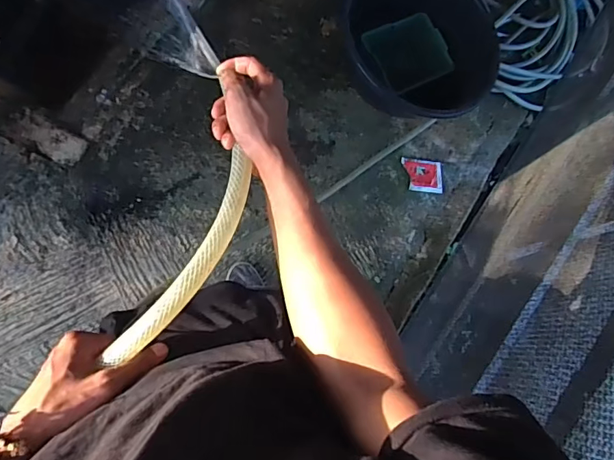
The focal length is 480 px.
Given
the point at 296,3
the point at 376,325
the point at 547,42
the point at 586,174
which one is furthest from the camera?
the point at 547,42

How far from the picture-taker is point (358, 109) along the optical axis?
157.8 centimetres

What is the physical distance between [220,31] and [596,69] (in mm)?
1508

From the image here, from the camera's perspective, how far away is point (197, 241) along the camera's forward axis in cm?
136.0

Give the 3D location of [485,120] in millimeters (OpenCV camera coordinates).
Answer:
(682, -418, 1771)

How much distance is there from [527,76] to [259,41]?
3.573 feet

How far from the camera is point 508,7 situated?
1.862 metres

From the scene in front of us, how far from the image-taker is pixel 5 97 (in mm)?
1250

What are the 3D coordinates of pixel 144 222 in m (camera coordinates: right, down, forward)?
(-0.439, -0.022, 1.334)

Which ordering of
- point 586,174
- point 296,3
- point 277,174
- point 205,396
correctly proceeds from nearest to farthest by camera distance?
point 205,396 → point 277,174 → point 586,174 → point 296,3

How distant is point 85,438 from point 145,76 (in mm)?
1229

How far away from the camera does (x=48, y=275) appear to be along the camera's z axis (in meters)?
1.251

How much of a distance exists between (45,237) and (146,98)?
1.504 feet

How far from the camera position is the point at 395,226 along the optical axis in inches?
61.62

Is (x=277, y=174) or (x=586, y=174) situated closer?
(x=277, y=174)

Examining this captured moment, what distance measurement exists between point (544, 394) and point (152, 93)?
4.089ft

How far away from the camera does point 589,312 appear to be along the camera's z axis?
0.584 m

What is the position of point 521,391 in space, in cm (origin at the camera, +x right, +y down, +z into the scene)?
(26.9, 20.2, 59.2)

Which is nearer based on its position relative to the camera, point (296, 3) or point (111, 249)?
point (111, 249)

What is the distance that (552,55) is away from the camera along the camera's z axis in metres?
1.894

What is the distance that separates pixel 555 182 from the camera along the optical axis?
105.4 centimetres

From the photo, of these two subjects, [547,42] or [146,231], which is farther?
[547,42]
